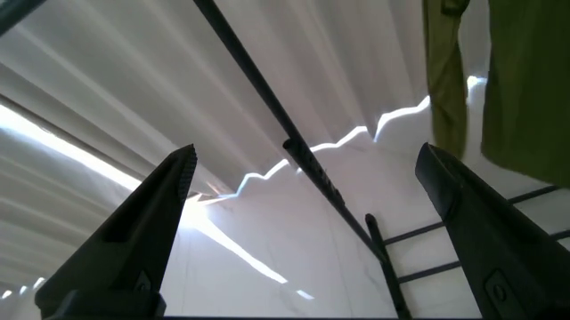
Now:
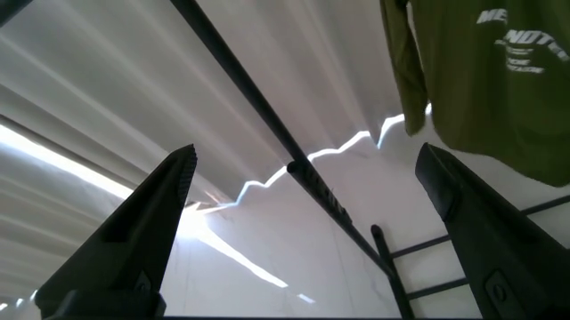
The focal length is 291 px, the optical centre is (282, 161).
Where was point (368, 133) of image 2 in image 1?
[365, 128]
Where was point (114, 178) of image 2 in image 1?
[119, 167]
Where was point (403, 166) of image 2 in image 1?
[399, 160]
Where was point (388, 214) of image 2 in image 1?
[383, 205]
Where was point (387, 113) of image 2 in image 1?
[384, 109]
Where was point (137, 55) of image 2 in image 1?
[145, 46]
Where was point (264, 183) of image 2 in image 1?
[263, 175]
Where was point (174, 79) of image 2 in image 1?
[179, 71]
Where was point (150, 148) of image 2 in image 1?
[154, 138]
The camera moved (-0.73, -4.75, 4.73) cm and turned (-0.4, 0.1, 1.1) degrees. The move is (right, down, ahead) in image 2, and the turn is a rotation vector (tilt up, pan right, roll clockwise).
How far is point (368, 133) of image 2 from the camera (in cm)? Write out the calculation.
Same point in image 1: (365, 128)
Lens distortion: small
Without the rotation = (365, 128) rotated by (0.4, -0.1, -1.1) degrees = (364, 124)
Disparity in y = 124 - 133 = -9 px, too small to triangulate
Depth by eye ~ 134.1 cm
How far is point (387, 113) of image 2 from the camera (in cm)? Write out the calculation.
Same point in image 1: (384, 109)
Lens distortion: small
Without the rotation = (384, 109) rotated by (0.4, -0.1, -1.1) degrees = (383, 105)
Disparity in y = 105 - 113 = -8 px, too small to triangulate
Depth by eye ~ 131.7 cm
